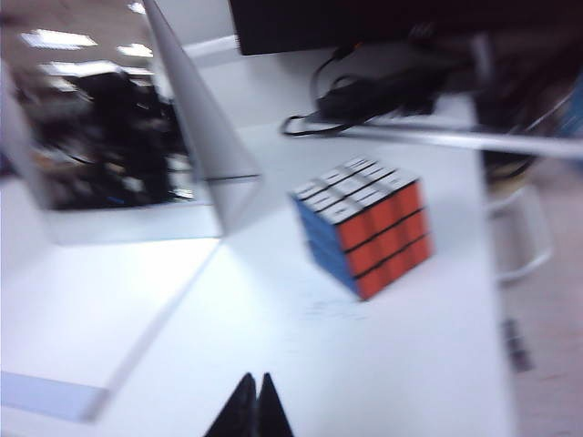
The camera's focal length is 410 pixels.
Operator: Which is closest to the camera between point (38, 403) and point (232, 257)?
Robot: Point (38, 403) is closest.
Operator: Which is at a greater distance from the camera, point (104, 97) or point (214, 317)?
Robot: Point (104, 97) is further away.
Operator: Estimate how far point (174, 213) lies from point (232, 257) in the physical scene. Roughly is fine.
Robot: I get 7 cm.
